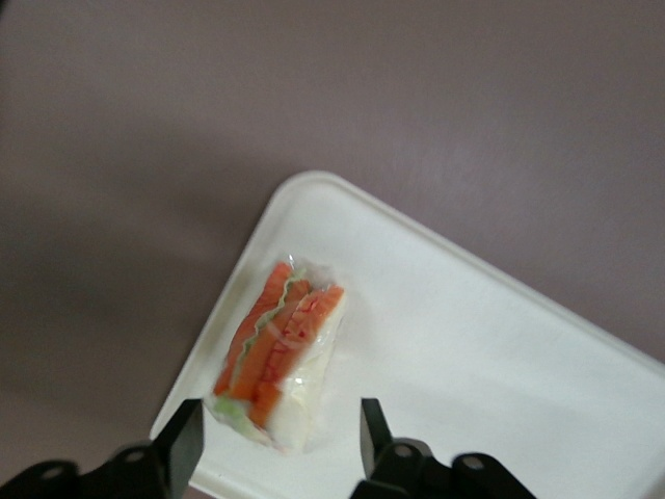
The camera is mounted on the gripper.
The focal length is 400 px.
the cream tray @ (499,355) camera depth ... 30.0 centimeters.
additional distance the sandwich @ (275,355) beyond the point at (500,479) ... 14.0 centimeters.
depth to the point at (74,67) ... 26.6 centimeters.
3D distance between the cream tray @ (499,355) and the sandwich @ (275,355) ... 17.0 centimeters.
further back: the point at (117,127) or the point at (311,466) ... The point at (311,466).
the point at (553,448) camera distance ... 31.3 centimeters.
